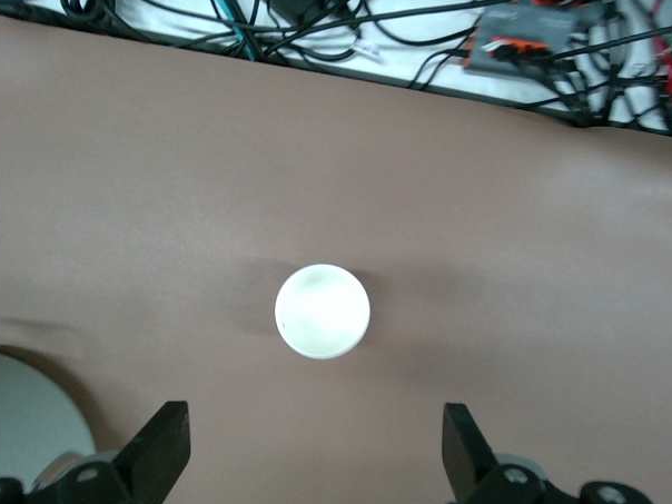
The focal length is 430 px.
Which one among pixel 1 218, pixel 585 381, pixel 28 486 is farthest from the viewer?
pixel 585 381

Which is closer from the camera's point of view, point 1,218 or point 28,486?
point 28,486

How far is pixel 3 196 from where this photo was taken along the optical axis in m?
0.42

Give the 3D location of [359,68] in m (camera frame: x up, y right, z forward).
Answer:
(0.192, 0.025, 0.455)

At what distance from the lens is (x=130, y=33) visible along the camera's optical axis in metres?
0.44

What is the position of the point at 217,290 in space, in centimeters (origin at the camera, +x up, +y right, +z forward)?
(-3.9, -11.8, 43.1)

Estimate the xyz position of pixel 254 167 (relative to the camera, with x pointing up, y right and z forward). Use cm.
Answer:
(8.5, -8.2, 43.7)

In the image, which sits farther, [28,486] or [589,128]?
[589,128]

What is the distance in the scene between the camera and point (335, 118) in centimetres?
44.4

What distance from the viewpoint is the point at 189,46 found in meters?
0.45

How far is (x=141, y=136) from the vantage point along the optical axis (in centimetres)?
43.1

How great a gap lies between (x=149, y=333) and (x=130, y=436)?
0.339ft

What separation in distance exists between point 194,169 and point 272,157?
78 mm

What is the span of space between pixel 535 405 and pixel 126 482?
17.36 inches

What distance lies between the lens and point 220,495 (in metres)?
0.42

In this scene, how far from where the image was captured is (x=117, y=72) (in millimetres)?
432

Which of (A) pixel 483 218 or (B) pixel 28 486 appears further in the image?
(A) pixel 483 218

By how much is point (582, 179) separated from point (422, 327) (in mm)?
236

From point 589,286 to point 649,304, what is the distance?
7.2cm

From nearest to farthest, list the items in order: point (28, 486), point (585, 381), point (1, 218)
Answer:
1. point (28, 486)
2. point (1, 218)
3. point (585, 381)

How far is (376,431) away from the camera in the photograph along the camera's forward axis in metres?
0.43

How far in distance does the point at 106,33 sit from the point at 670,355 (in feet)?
2.24

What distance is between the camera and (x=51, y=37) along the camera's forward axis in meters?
0.43
